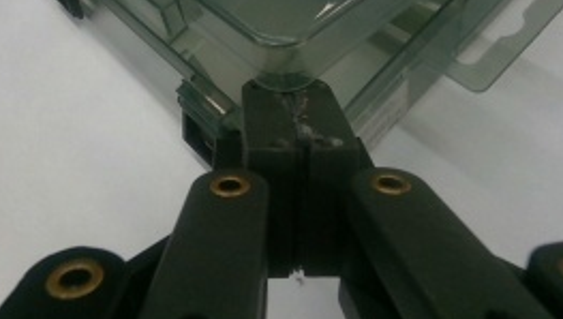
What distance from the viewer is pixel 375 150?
155 mm

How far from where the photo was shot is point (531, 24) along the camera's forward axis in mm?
121

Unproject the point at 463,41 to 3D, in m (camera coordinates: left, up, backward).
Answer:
(-0.047, 0.031, -0.124)

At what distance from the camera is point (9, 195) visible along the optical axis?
7.29 inches

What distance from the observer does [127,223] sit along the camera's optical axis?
0.17 m

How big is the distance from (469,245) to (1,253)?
176 millimetres

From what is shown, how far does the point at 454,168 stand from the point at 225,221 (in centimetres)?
10.0

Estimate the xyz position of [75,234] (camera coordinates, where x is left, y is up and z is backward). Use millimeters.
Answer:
(77, -28, -171)

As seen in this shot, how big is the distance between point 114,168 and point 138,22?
0.06m

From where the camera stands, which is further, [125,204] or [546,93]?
[125,204]

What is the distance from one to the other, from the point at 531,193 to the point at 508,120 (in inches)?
0.93

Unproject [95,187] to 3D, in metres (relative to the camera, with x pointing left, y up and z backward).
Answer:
(0.072, -0.011, -0.176)

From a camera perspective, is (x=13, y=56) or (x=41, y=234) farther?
(x=13, y=56)

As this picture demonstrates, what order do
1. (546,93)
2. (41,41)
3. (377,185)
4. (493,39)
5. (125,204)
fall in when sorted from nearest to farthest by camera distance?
(377,185)
(493,39)
(546,93)
(125,204)
(41,41)

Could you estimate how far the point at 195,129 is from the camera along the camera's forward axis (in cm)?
15.6

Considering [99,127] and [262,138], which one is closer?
[262,138]

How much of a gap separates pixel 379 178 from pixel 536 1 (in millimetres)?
79

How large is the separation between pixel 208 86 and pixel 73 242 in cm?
9.1

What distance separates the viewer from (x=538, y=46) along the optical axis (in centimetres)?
15.5

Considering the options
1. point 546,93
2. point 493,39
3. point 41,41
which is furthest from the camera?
point 41,41

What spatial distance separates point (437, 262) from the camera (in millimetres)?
61

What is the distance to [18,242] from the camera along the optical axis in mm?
176

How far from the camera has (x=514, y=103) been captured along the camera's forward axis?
5.92 inches
